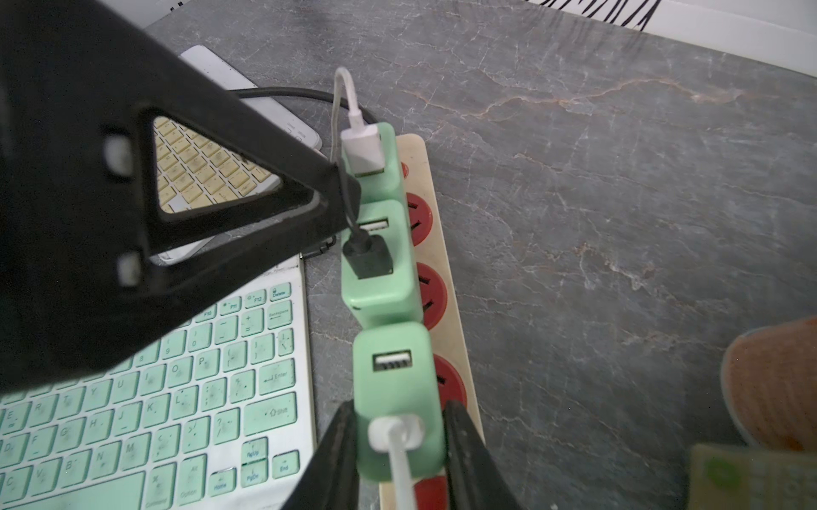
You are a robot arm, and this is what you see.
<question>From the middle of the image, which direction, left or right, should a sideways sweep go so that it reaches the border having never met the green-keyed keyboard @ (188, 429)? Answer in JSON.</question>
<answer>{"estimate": "right"}</answer>
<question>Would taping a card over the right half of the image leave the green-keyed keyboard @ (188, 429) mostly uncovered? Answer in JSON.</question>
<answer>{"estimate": "yes"}</answer>
